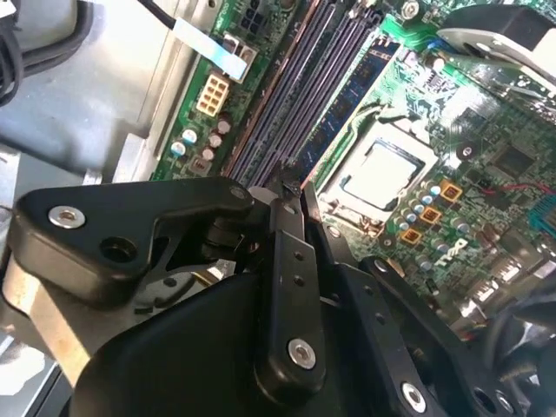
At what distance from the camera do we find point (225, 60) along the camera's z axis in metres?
0.153

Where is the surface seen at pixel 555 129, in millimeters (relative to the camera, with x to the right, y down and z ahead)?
(159, -45, 194)

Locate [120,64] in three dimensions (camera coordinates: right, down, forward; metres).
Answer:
(-0.087, -0.079, 0.189)

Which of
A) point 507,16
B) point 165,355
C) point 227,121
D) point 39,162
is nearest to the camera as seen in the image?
point 165,355

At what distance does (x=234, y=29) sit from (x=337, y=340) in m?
0.148

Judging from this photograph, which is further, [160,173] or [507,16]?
[160,173]

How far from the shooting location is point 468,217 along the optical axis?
0.224 m

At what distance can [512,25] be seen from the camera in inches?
4.29

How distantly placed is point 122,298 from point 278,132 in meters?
0.136

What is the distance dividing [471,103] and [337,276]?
0.146 metres

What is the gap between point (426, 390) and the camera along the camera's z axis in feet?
0.220

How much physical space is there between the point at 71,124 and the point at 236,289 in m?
0.182

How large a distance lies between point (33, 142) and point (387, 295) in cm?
22.2

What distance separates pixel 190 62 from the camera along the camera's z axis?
0.183m

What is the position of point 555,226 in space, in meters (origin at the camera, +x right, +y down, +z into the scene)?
(0.170, 0.011, 0.207)

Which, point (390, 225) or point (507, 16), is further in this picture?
point (390, 225)

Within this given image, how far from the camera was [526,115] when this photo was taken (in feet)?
0.623

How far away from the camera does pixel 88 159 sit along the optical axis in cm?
21.6

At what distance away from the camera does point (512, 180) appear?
21.0 centimetres

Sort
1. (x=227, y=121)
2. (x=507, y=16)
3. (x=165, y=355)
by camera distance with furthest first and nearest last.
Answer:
1. (x=227, y=121)
2. (x=507, y=16)
3. (x=165, y=355)

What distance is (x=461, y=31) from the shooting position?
126 mm
